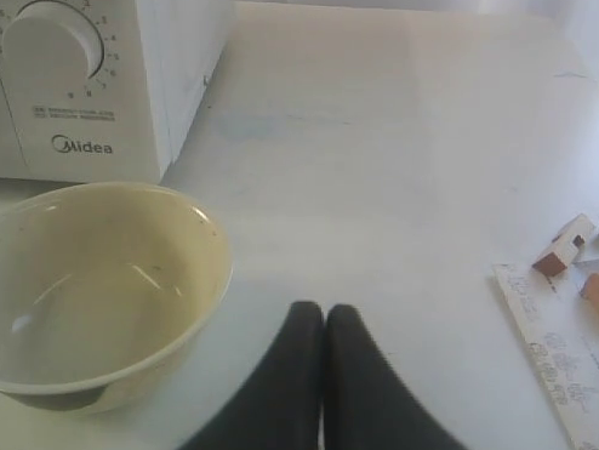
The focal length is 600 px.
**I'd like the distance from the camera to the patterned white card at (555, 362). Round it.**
Maybe 0.32 meters.

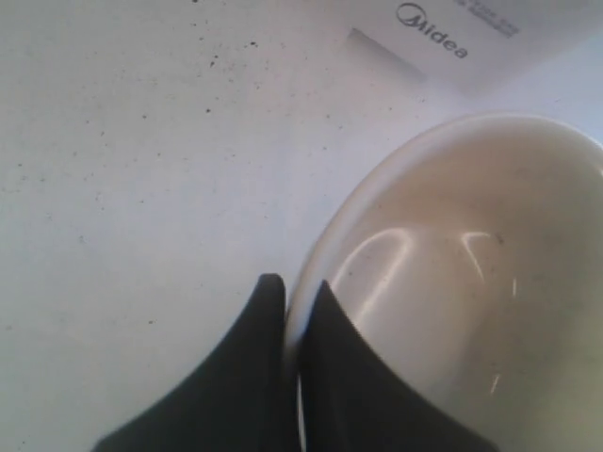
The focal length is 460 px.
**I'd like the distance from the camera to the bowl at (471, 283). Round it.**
Maybe 0.17 meters.

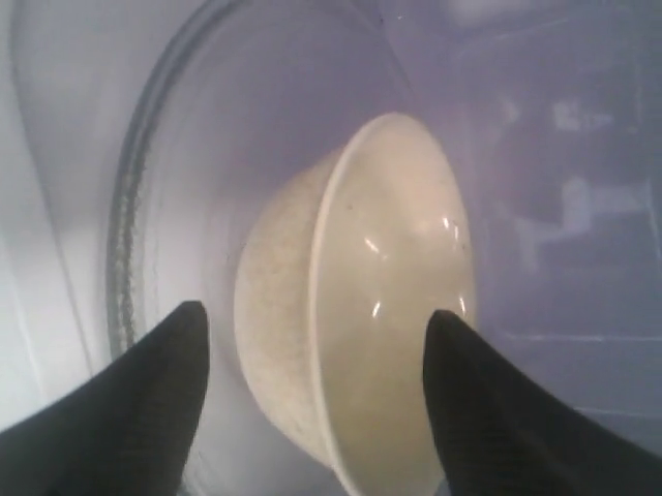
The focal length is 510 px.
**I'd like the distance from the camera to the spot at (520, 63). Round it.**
Maybe 0.32 meters.

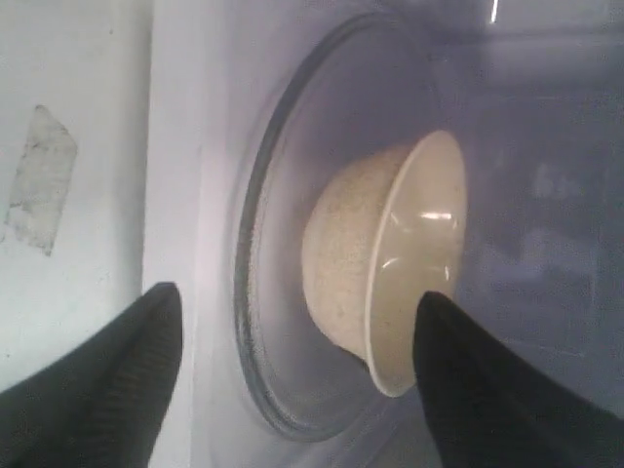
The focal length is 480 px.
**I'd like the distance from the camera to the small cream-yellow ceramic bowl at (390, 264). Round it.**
Maybe 0.26 meters.

